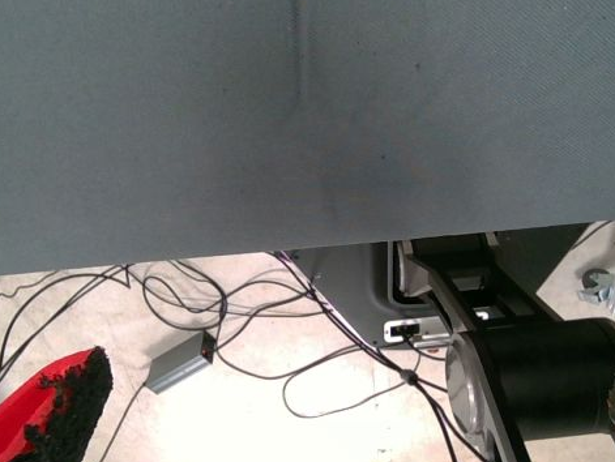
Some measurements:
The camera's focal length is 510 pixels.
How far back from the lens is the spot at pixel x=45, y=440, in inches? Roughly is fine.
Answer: 3 inches.
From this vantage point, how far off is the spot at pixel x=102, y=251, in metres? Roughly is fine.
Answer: 0.23 metres.
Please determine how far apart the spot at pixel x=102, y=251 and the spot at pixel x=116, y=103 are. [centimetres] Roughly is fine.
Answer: 7 centimetres.
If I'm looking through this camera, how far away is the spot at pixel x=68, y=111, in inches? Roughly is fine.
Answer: 8 inches.
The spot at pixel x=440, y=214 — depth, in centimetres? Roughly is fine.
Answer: 23 centimetres.
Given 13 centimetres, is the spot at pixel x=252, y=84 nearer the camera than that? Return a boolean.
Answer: False
